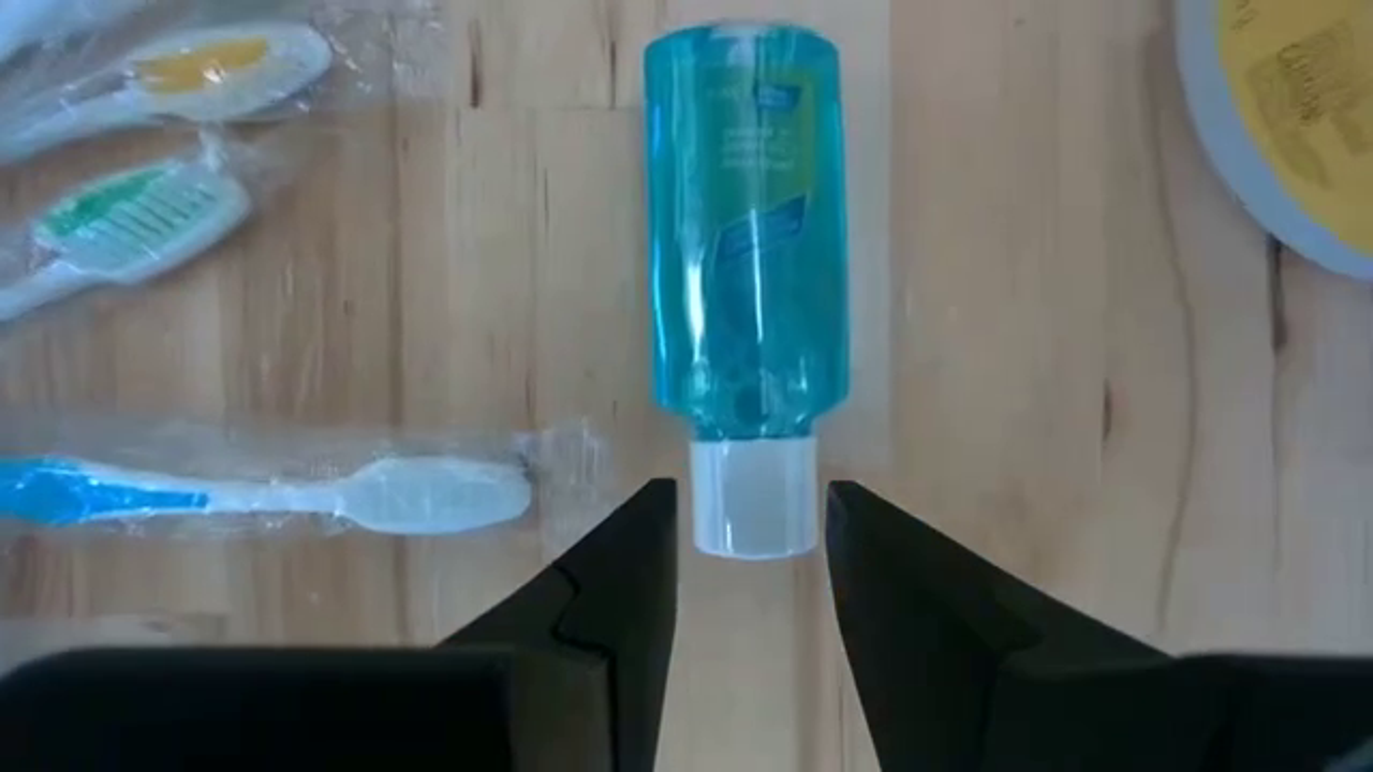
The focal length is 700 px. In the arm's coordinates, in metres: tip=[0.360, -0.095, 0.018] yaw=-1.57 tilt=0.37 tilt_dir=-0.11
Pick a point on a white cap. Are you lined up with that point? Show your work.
White cap: at (754, 500)
Where the gripper would land: (747, 497)
Error right in the picture ≈ 0.002 m
Error up in the picture ≈ 0.000 m
Picture right, in the arm's axes = (cos(yaw), sin(yaw)) = (cos(-1.57), sin(-1.57)) = (0.001, -1.000)
Picture up, in the arm's axes = (-sin(yaw), cos(yaw)) = (1.000, 0.001)
Move = error right * picture right + error up * picture up = 0.002 * (0.001, -1.000) + 0.000 * (1.000, 0.001) = (0.000, -0.002) m
Target = tip + move = (0.360, -0.095) + (0.000, -0.002) = (0.360, -0.097) m
Length of the move = sqrt(0.000^2 + (-0.002)^2) = 0.002 m
Lined up (within 0.02 m)? 0.002 < 0.02, so yes
